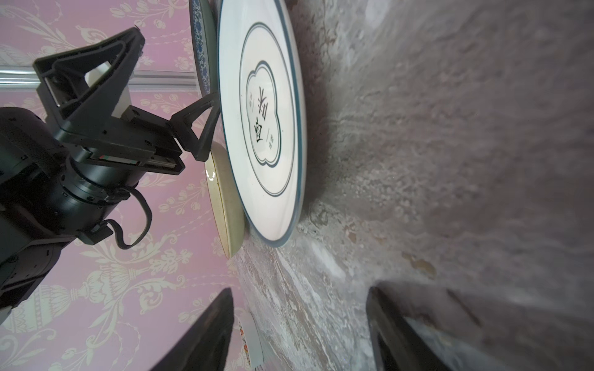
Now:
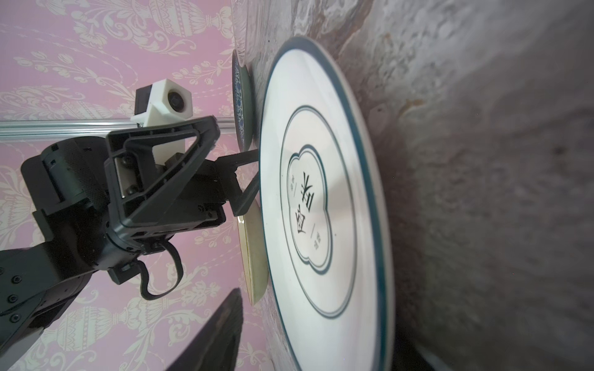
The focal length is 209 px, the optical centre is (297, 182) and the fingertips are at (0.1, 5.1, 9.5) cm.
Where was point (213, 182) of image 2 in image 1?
[169, 136]
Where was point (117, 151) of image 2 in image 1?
[46, 71]
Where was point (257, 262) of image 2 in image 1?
[232, 211]
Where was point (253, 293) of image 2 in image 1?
[230, 248]
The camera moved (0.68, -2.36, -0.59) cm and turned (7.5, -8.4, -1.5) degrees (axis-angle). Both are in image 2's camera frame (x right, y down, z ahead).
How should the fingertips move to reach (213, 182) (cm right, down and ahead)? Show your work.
In image 1: (169, 136)
Lens distortion: small, but non-square pixels can throw off triangulation
Depth ≈ 23.3 cm
Right of the camera = (x − centre x) × depth ÷ focal length = (213 − 297) × 23.3 ÷ 209 = -9.4 cm
Down from the camera = (y − centre y) × depth ÷ focal length = (182 − 182) × 23.3 ÷ 209 = 0.0 cm
From the fingertips = (right, down, depth) − fingertips = (-9.4, 0.0, 23.3) − (0.1, 5.1, 9.5) = (-9.5, -5.1, 13.8) cm
Would closing now pinch that exact spot? no
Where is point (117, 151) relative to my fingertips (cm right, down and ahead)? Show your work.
In image 1: (46, 71)
Lens distortion: small, but non-square pixels can throw off triangulation
Depth ≈ 14.3 cm
Right of the camera = (x − centre x) × depth ÷ focal length = (117 − 297) × 14.3 ÷ 209 = -12.3 cm
Down from the camera = (y − centre y) × depth ÷ focal length = (151 − 182) × 14.3 ÷ 209 = -2.1 cm
From the fingertips = (right, down, depth) − fingertips = (-12.3, -2.1, 14.3) − (0.1, 5.1, 9.5) = (-12.4, -7.2, 4.8) cm
Would closing now pinch that exact spot? no
